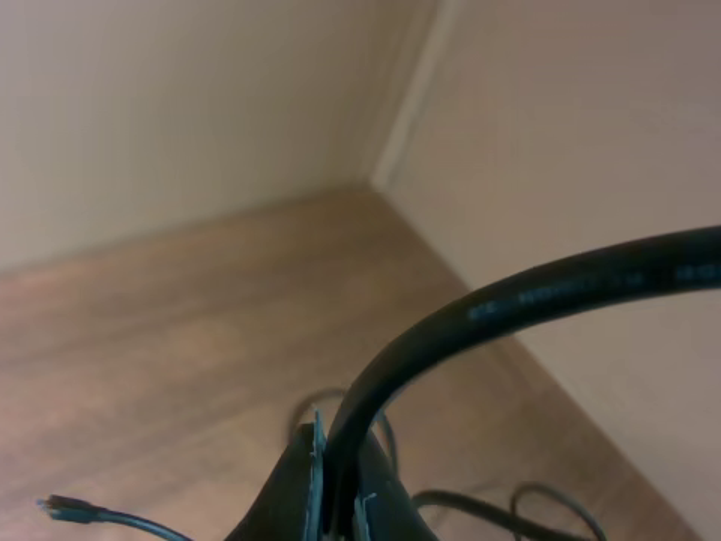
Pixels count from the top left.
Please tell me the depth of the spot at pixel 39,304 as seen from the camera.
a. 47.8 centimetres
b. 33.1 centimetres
a. 47.8 centimetres
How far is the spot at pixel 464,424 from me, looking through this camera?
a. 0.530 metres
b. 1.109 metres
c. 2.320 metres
a. 0.530 metres
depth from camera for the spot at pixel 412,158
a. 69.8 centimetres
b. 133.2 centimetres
a. 69.8 centimetres
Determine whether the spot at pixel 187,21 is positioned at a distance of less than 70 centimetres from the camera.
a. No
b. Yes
b. Yes
